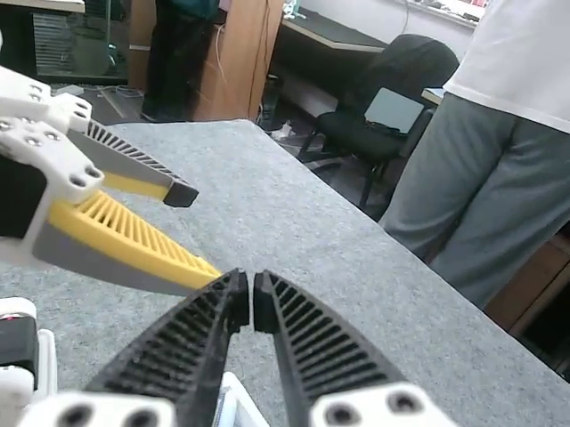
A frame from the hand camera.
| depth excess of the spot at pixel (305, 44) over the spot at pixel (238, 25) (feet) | 2 |
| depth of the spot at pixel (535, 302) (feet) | 4 |
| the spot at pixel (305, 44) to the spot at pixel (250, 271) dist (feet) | 8 |
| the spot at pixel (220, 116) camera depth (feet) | 7 |
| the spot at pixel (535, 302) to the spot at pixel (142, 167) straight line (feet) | 5 |
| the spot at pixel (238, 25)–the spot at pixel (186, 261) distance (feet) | 7 |
